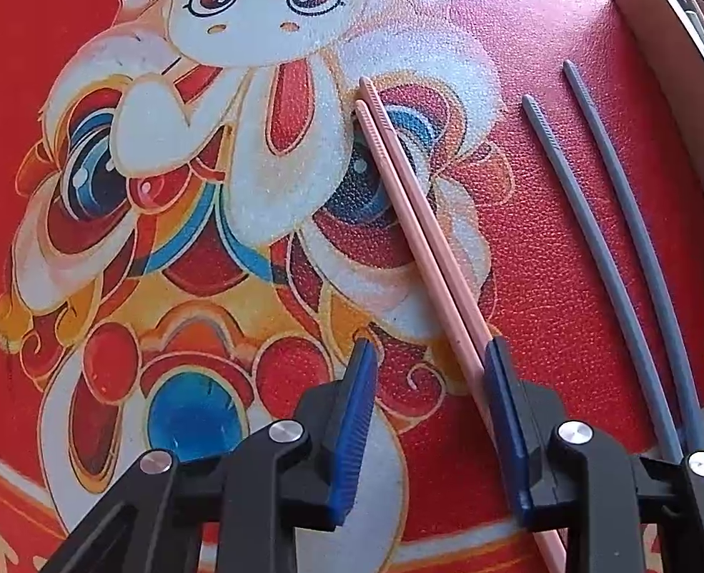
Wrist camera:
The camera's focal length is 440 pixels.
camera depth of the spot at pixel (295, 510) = 7 cm.
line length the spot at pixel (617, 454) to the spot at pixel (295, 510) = 6 cm.
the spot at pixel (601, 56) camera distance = 17 cm.
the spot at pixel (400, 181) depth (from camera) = 15 cm.
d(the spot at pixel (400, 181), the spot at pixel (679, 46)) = 16 cm.
